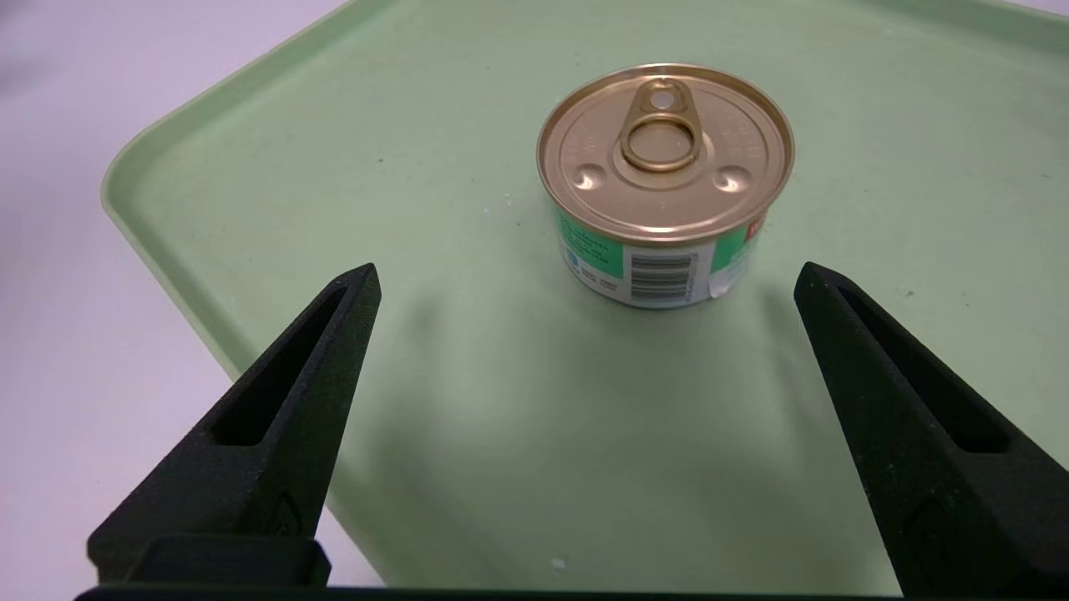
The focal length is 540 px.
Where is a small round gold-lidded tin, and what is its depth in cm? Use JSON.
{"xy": [666, 143], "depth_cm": 14.6}
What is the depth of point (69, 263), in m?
0.209
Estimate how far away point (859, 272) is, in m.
0.155
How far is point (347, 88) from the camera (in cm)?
24.0
